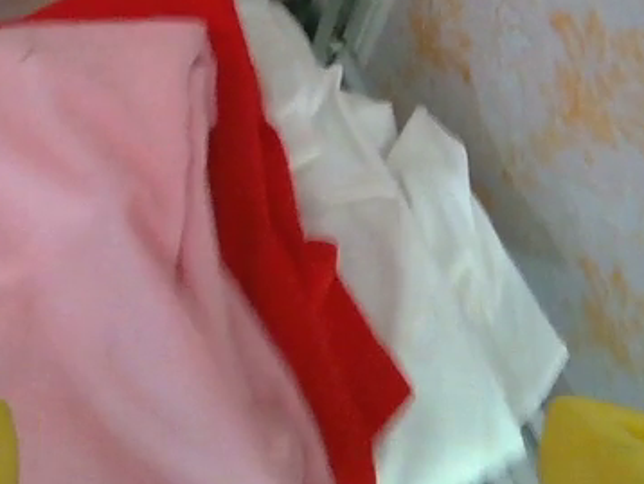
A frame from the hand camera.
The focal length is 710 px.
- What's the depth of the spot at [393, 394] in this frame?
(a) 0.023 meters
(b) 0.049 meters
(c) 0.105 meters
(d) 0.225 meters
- (d)
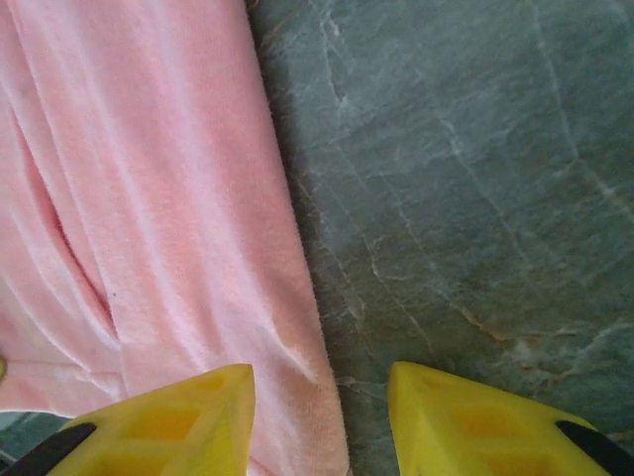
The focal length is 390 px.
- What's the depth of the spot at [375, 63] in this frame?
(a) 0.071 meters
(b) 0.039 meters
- (a)
